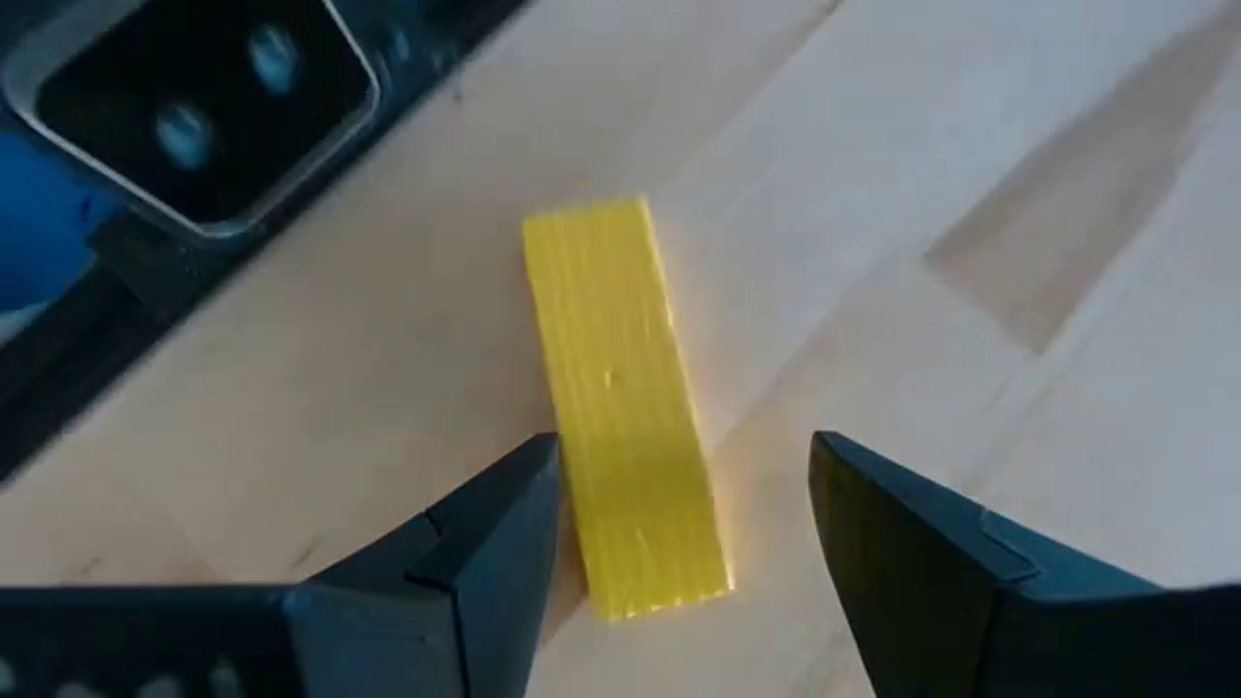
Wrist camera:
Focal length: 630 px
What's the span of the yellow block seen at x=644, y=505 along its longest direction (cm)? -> 7.0 cm
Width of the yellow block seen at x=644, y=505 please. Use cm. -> 2.3 cm
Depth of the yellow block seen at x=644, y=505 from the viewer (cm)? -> 10.5 cm
